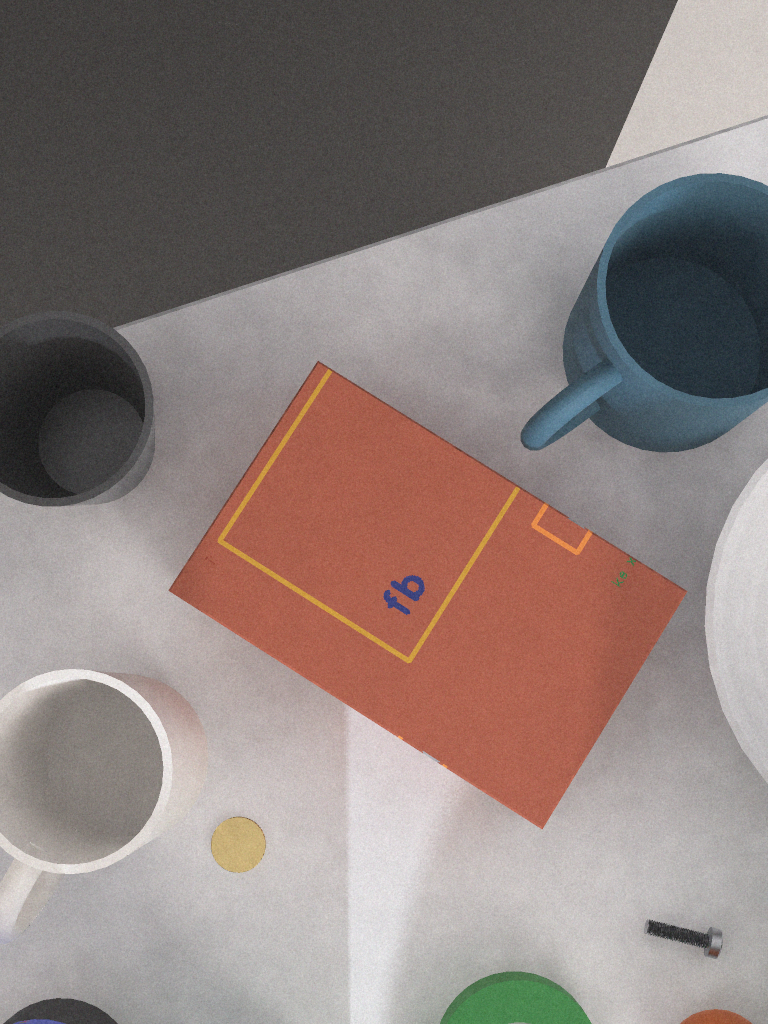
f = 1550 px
Operator: Work out how far the mug near (88,778) is from the camera's viewpoint. [cm]
Robot: Approximately 60.4 cm
Operator: i need the depth for the bolt near (688,936)
[cm]
Robot: Approximately 59.5 cm
Operator: Estimate the distance that separates the mug near (88,778) and the bolt near (688,936). [cm]
Robot: Approximately 24.0 cm
Operator: How far off is pixel (319,561) from whoever took this picture, in cm?
Robot: Approximately 55.5 cm
Operator: Pixel (319,561) is how far from the coin near (238,844), in cm?
Robot: Approximately 12.6 cm
